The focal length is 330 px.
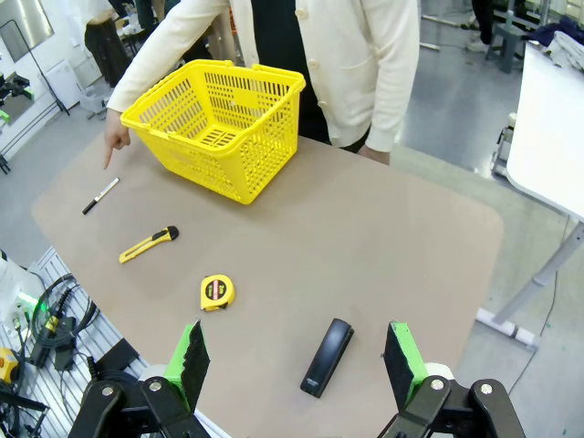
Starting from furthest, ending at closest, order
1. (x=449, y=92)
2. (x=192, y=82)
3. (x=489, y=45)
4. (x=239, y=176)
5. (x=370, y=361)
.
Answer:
(x=489, y=45) > (x=449, y=92) > (x=192, y=82) > (x=239, y=176) > (x=370, y=361)

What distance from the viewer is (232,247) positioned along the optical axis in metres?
0.620

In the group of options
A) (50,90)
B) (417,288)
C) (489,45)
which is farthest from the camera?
(50,90)

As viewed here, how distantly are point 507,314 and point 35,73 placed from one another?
484.5 cm

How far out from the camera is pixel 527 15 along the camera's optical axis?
113.80 inches

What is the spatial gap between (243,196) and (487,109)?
2.388 meters

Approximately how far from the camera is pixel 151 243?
25.45 inches

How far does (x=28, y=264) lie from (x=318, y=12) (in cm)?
254.1

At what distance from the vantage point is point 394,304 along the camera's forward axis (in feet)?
1.666

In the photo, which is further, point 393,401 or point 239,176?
point 239,176

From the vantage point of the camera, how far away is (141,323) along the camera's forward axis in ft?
1.814

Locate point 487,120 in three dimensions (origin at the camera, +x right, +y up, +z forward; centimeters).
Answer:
(145.5, 79.0, 207.8)

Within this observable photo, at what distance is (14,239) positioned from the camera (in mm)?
2089

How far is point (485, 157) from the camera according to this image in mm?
1869

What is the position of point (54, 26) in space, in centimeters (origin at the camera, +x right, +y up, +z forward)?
(-279.2, 233.9, 259.3)

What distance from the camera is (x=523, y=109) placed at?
2.554 ft

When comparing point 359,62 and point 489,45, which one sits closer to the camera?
point 359,62

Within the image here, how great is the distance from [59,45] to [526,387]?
5.071m

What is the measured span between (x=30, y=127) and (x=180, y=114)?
12.863 ft

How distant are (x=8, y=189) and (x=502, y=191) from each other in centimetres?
440.3

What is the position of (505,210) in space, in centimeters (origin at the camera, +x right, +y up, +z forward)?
(122.3, 9.4, 162.0)

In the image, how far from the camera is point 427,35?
9.868 ft

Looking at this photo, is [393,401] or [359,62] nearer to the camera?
[393,401]
